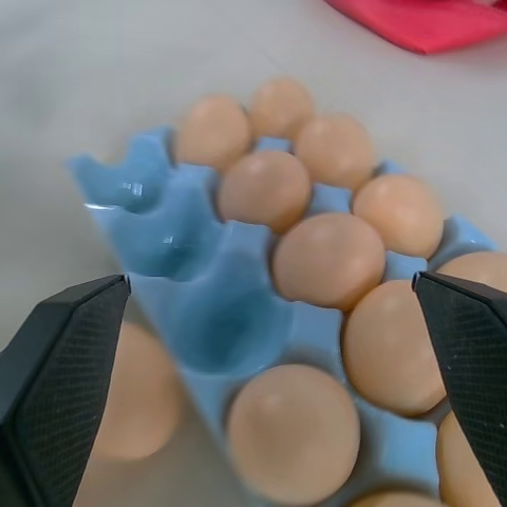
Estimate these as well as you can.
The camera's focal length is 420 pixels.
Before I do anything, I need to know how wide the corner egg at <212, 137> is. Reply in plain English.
Around 1.5in across.
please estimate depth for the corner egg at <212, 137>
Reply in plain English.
It's roughly 8.5in from the lens.
